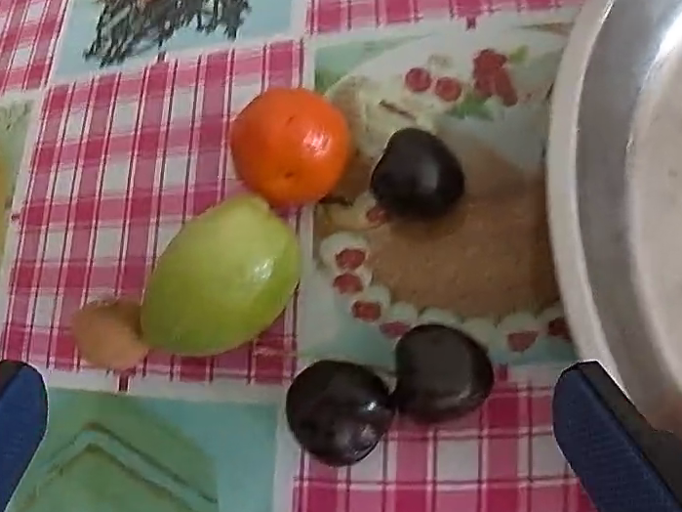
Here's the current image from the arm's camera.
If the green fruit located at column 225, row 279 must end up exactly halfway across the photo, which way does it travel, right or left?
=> right
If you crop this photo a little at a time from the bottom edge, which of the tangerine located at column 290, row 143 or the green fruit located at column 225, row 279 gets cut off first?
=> the green fruit
